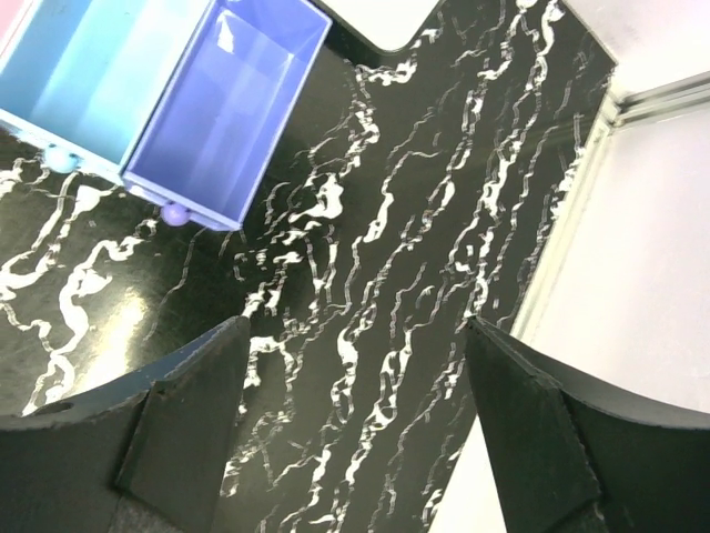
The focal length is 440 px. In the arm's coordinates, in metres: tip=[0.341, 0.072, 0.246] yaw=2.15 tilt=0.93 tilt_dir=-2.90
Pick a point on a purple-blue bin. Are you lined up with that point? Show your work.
Purple-blue bin: at (239, 167)
Spot straight below the gripper: (241, 292)
Offset right in the picture ~ -0.003 m
Offset up in the picture ~ 0.102 m
Picture right, in the arm's axes = (cos(yaw), sin(yaw)) = (cos(2.15), sin(2.15)) = (-0.547, 0.837)
Picture up, in the arm's axes = (-sin(yaw), cos(yaw)) = (-0.837, -0.547)
Move = offset right * picture right + offset up * picture up = -0.003 * (-0.547, 0.837) + 0.102 * (-0.837, -0.547) = (-0.084, -0.058) m
Target = tip + move = (0.341, 0.072) + (-0.084, -0.058) = (0.257, 0.014) m
Length of the move = sqrt((-0.084)**2 + (-0.058)**2) = 0.102 m
Lined up (within 0.02 m)? 0.102 >= 0.02, so no
